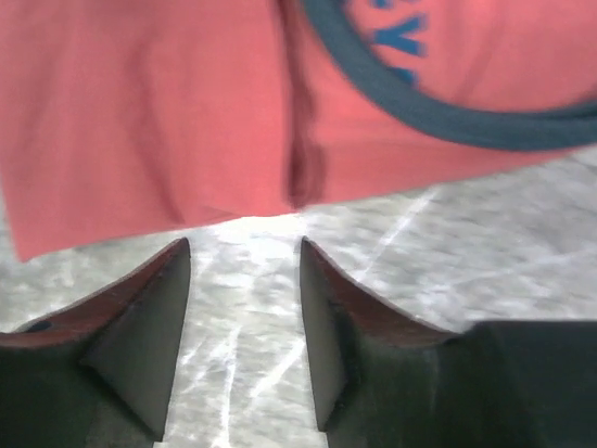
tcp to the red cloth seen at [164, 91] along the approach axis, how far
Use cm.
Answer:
roughly 12.7 cm
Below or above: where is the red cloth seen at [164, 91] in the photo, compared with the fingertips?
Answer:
above
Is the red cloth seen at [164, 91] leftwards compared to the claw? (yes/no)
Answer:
yes
